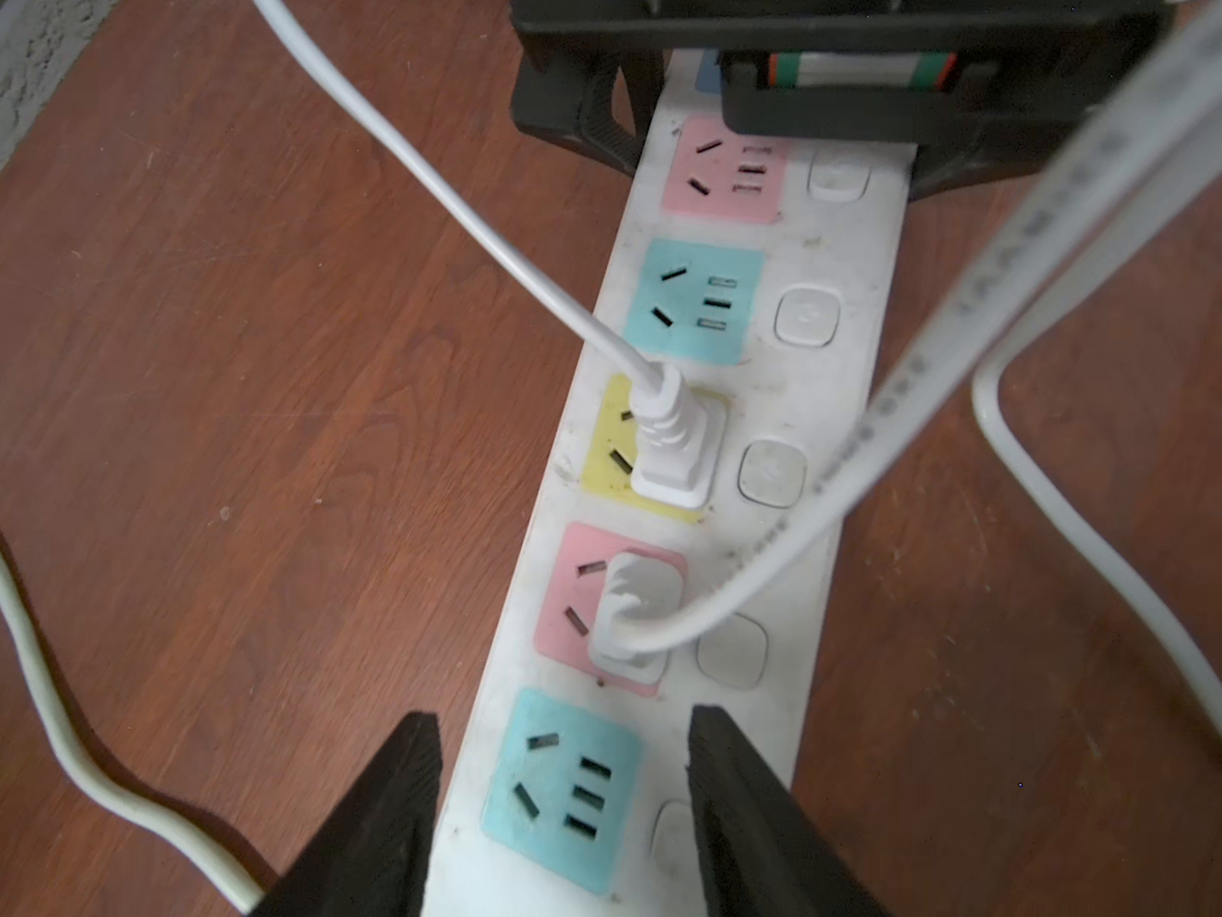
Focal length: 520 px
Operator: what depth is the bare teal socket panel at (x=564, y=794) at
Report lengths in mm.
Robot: 121 mm
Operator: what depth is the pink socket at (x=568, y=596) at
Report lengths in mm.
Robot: 132 mm
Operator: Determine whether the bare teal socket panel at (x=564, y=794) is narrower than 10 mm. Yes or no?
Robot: No
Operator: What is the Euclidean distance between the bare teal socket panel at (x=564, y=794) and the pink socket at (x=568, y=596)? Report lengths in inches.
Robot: 1.6 in
